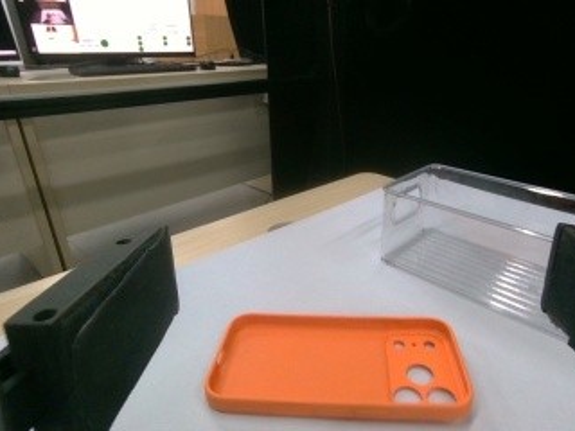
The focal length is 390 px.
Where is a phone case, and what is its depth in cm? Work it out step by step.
Position in the image: (302, 365)
Edges: (213, 363), (466, 370)
Span in the image = sqrt((466 - 213)**2 + (370 - 363)**2) = 253 px
Actual span ~ 15.3 cm
Distance from the camera = focal length * actual span / span in the image = 390 * 15.3 / 253 = 23.6 cm
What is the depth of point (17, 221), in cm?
115.3
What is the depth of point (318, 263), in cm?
35.5
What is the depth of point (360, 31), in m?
1.220
